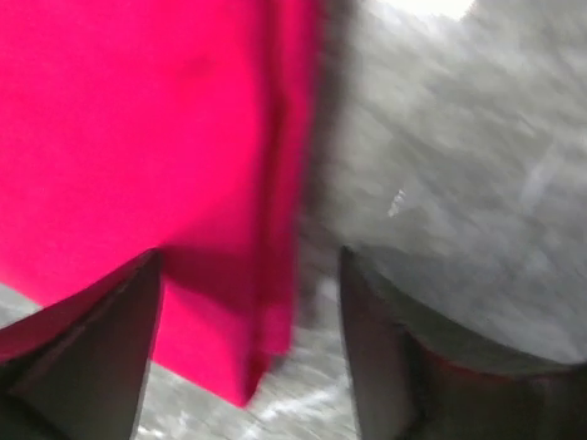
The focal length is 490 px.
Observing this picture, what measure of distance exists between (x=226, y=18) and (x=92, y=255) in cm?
10.0

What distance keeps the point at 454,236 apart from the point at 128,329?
8.7 centimetres

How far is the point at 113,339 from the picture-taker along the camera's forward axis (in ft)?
0.333

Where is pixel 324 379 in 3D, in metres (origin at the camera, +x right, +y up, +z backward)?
(0.010, -0.055, -0.174)

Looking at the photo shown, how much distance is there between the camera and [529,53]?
113 mm

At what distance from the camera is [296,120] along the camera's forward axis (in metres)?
0.124

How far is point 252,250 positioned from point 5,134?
0.107m

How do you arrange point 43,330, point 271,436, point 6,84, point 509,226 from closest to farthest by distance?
point 43,330, point 509,226, point 6,84, point 271,436

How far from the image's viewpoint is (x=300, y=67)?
117 mm

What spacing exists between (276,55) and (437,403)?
8.4 centimetres

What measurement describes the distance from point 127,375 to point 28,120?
0.341 feet

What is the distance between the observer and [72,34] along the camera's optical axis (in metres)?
0.143

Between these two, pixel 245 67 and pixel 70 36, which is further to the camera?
pixel 70 36

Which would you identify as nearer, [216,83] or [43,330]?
[43,330]

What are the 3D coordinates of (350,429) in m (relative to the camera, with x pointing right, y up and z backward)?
(0.020, -0.073, -0.176)

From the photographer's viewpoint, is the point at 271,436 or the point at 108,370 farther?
the point at 271,436

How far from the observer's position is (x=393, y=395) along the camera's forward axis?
0.085 metres

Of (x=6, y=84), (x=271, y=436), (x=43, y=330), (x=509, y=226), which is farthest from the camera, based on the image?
(x=271, y=436)

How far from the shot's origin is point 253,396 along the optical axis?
193 mm

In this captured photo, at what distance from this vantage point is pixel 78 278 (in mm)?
176

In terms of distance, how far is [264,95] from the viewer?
11.8cm

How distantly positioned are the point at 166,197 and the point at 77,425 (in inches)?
2.94

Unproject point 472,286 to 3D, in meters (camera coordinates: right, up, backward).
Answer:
(0.049, -0.018, -0.138)
